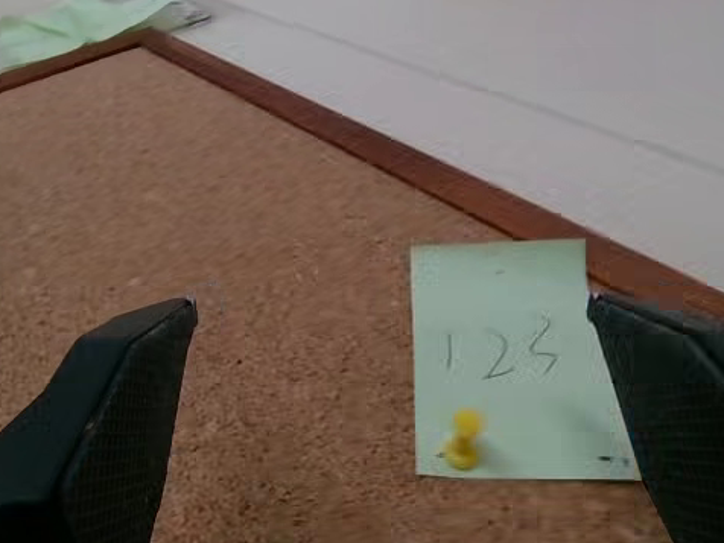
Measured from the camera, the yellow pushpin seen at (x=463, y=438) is 12.6 cm away.
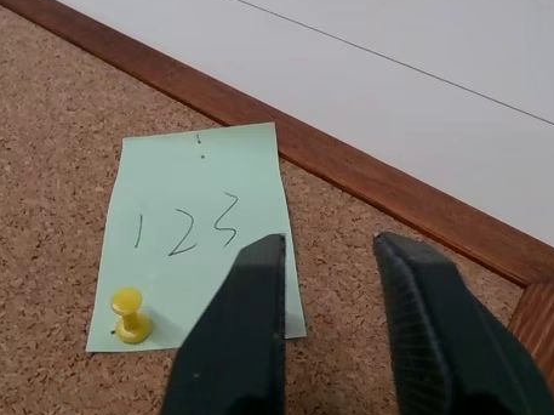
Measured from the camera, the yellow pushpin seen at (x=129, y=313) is 10.2 cm away.
